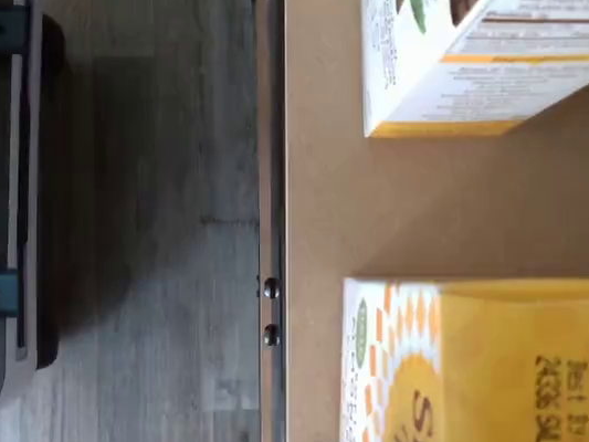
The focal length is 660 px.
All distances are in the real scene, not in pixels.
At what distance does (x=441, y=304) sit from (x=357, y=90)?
0.500 feet

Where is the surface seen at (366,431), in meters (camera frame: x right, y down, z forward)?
(0.019, 0.055, 0.175)

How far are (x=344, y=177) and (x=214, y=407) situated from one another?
30.15 inches

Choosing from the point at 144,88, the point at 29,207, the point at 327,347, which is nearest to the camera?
the point at 327,347

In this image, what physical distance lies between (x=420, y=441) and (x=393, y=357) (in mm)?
25

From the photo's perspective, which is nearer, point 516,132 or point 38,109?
point 516,132

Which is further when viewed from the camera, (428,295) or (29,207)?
(29,207)

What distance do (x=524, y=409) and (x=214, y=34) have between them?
3.106 ft

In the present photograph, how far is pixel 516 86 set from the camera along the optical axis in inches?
7.12

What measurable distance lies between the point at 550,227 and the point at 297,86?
0.11 meters

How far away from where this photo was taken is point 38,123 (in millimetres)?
696

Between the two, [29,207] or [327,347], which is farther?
[29,207]

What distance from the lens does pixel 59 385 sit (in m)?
0.94

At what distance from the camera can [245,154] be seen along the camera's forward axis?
0.98m

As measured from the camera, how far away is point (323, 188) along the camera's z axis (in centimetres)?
24.7

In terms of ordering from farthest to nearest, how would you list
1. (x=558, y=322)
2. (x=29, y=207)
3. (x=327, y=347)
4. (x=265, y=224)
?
1. (x=265, y=224)
2. (x=29, y=207)
3. (x=327, y=347)
4. (x=558, y=322)

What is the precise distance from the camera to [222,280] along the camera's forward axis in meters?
0.96

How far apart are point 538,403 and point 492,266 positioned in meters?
0.14

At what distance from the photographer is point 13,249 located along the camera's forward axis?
631 mm

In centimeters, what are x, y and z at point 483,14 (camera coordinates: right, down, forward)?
(3.6, -4.0, 12.8)

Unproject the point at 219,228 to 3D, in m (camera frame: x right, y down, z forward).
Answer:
(-0.109, 0.010, 0.970)

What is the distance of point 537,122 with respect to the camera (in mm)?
254

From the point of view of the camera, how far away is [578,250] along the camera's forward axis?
0.823 feet
